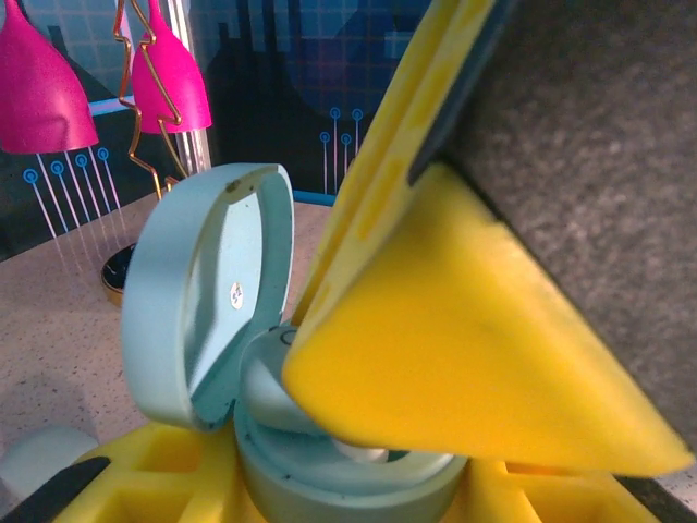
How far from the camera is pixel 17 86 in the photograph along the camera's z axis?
0.37 meters

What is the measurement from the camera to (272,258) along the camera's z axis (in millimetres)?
102

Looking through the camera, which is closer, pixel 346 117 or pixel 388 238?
pixel 388 238

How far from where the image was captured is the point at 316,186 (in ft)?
2.40

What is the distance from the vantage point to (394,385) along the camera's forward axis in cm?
4.3

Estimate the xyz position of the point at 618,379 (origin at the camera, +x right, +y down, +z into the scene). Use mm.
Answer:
(21, 9, 32)

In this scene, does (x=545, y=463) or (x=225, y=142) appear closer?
(x=545, y=463)

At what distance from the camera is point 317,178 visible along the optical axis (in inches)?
28.42

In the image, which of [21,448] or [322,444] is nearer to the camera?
[322,444]

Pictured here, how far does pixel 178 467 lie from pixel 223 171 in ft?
0.16

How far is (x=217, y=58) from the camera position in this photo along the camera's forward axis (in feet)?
2.25

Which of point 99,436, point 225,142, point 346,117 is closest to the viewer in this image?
point 99,436

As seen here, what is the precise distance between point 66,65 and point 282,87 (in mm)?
330

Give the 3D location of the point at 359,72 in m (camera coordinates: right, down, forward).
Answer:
(0.017, -0.275, 0.618)

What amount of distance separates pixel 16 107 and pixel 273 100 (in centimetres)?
37.7

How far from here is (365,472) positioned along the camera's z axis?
0.184 ft

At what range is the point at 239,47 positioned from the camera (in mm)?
666

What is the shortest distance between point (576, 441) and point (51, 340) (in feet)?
1.49

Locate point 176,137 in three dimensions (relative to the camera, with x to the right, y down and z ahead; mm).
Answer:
(-300, -215, 737)

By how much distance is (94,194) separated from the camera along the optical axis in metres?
0.61

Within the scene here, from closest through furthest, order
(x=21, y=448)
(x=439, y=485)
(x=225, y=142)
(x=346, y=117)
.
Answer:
1. (x=439, y=485)
2. (x=21, y=448)
3. (x=346, y=117)
4. (x=225, y=142)

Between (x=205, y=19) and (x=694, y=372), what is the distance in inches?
30.82
